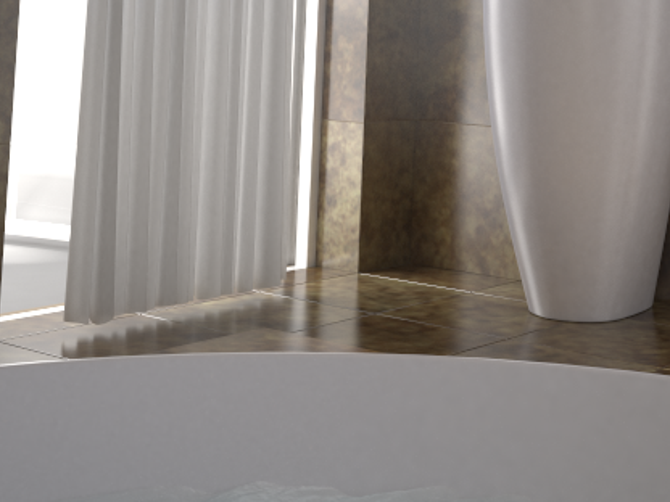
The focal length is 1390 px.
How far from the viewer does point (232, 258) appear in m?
3.11

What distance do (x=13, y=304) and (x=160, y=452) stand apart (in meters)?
1.63

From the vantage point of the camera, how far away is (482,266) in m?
3.49

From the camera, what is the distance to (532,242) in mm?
2943

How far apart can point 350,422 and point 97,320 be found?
1219mm

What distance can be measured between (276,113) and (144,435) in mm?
1518

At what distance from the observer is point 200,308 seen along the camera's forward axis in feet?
10.0

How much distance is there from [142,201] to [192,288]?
25 cm

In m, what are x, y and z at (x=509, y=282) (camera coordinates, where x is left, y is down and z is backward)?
(-0.41, 0.07, -3.39)

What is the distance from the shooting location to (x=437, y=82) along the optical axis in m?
3.52

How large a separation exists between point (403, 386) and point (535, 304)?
1.34 m

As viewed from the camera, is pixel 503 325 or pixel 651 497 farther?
pixel 503 325

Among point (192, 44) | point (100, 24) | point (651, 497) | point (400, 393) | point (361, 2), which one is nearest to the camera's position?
point (651, 497)

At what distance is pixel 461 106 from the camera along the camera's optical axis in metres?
3.48

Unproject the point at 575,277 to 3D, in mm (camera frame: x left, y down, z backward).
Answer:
(-490, 56, -2918)

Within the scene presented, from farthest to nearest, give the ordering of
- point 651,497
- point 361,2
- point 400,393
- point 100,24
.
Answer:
1. point 361,2
2. point 100,24
3. point 400,393
4. point 651,497

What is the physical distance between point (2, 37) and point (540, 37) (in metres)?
1.04

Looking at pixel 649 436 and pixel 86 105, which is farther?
pixel 86 105

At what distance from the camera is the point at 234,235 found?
311 centimetres

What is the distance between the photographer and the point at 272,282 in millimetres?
3159

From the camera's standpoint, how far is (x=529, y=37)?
2.81 meters

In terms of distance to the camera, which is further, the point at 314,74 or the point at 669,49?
the point at 314,74

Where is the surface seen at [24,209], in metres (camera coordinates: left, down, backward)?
(0.84, -0.12, -4.03)
